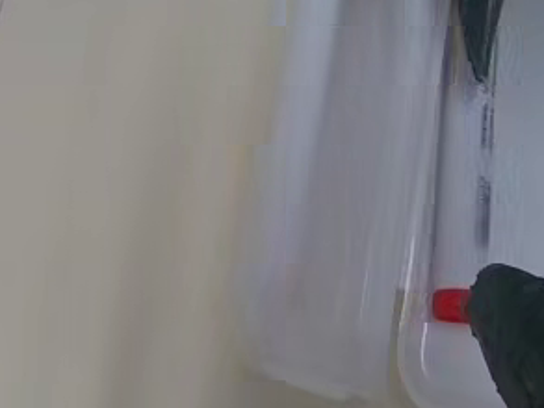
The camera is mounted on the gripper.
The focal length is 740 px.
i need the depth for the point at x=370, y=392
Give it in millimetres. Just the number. 217
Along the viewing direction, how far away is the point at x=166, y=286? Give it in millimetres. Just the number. 243
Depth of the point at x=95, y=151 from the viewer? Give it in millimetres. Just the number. 267
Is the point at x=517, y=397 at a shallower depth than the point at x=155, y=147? yes
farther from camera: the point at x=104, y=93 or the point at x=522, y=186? point at x=104, y=93
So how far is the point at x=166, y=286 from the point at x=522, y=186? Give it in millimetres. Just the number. 112
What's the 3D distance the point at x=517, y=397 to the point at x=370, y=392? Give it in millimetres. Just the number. 128
